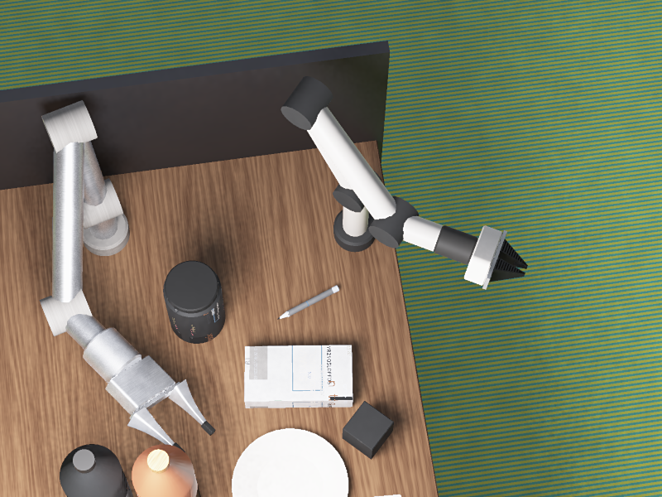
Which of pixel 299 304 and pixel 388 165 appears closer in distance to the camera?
pixel 299 304

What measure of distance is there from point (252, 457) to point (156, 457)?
1.089 ft

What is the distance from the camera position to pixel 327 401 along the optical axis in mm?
2755

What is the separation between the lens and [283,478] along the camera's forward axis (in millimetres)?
2739

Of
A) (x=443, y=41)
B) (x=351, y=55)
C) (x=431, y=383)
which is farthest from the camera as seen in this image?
(x=443, y=41)

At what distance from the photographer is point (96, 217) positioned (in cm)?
274.9

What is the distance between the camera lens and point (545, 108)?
3668 millimetres

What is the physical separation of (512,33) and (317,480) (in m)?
1.34

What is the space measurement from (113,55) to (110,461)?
4.634 ft

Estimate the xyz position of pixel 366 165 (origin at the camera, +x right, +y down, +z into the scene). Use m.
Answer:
(0.053, -0.122, 2.587)

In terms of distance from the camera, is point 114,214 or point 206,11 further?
point 206,11

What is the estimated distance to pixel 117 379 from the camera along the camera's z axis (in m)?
2.65

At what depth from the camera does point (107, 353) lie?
2659 millimetres

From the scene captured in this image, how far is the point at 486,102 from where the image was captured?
367.3cm

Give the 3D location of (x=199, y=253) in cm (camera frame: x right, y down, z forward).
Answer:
(-21.3, 0.7, 288.0)

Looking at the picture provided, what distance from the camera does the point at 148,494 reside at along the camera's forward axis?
2.48 metres

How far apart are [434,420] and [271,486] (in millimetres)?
747
